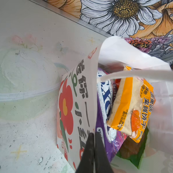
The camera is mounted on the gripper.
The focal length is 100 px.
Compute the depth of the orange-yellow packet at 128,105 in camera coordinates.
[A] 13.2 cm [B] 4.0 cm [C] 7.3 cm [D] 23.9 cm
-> A
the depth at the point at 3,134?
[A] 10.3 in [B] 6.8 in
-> A
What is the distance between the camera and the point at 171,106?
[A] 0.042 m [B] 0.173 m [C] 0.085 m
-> B
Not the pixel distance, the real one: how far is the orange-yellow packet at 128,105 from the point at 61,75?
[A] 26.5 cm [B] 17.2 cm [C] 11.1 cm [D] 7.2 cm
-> A
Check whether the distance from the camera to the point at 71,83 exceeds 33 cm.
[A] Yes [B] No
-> B
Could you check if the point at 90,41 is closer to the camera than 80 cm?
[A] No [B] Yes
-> B
